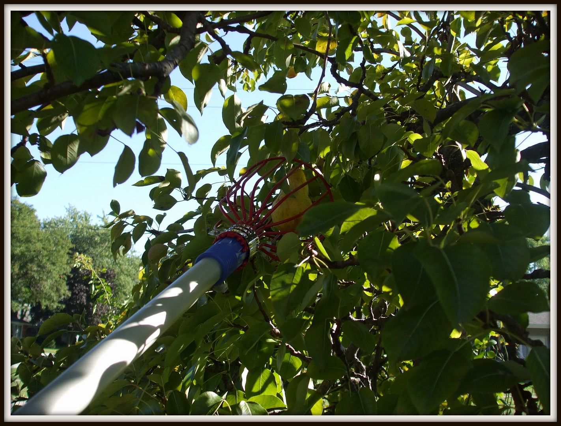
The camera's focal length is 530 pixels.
Would you mind estimating how wide the green leaf at pixel column 457, row 278 is?
A: 30 mm
B: 59 mm
C: 15 mm
-> B
